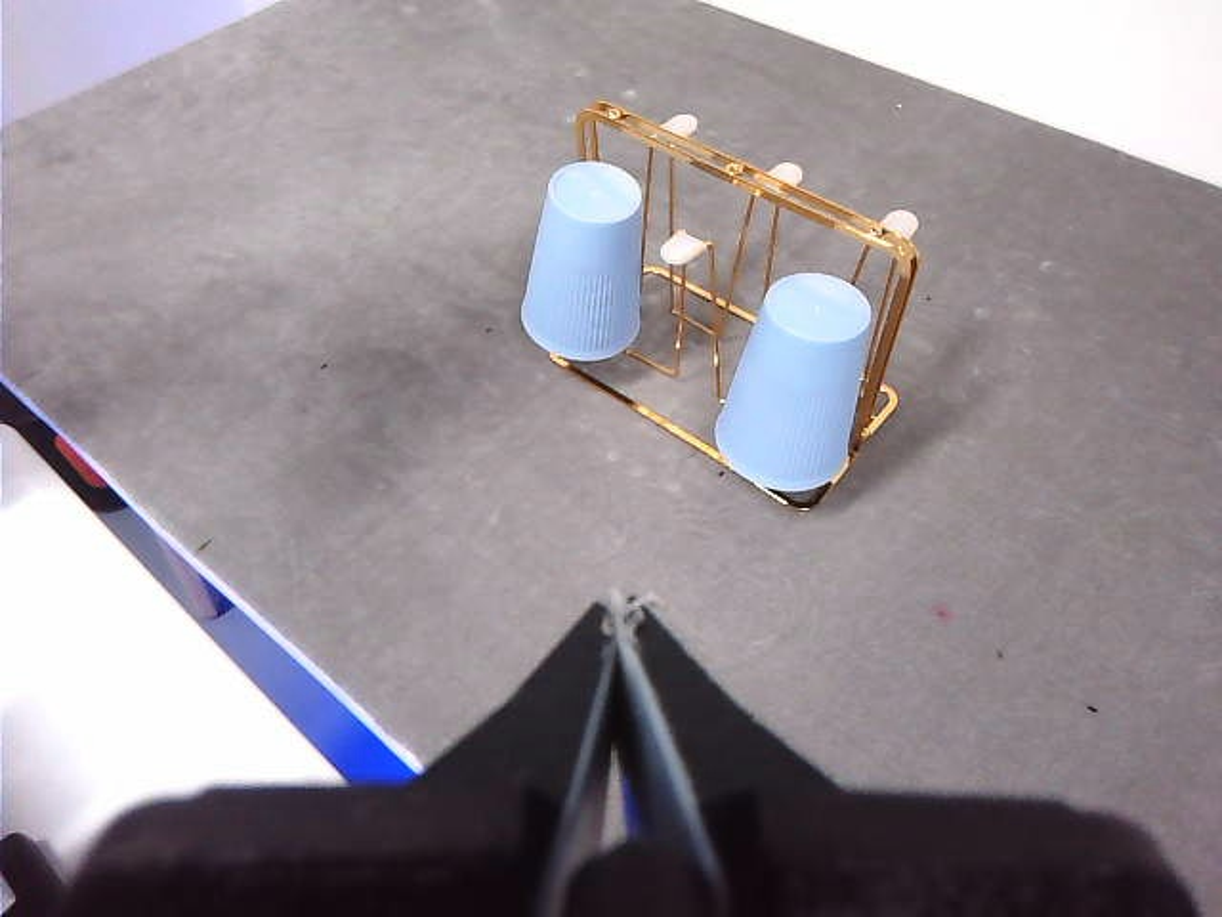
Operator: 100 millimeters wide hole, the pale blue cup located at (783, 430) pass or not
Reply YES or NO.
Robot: YES.
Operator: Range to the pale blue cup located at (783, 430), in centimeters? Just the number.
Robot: 47.5
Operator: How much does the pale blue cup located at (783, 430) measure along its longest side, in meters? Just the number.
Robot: 0.125
